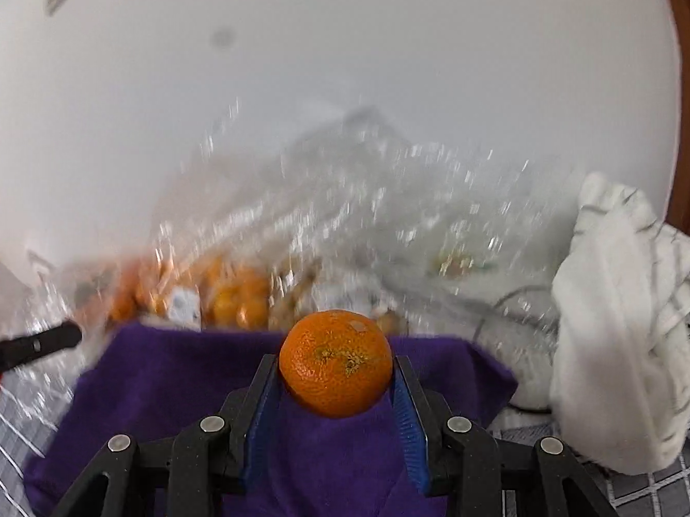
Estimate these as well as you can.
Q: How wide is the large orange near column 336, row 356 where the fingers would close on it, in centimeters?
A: Approximately 4.0cm
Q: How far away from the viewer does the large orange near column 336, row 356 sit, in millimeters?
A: Approximately 105mm
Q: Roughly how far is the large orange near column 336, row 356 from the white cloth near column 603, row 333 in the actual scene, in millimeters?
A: Approximately 166mm
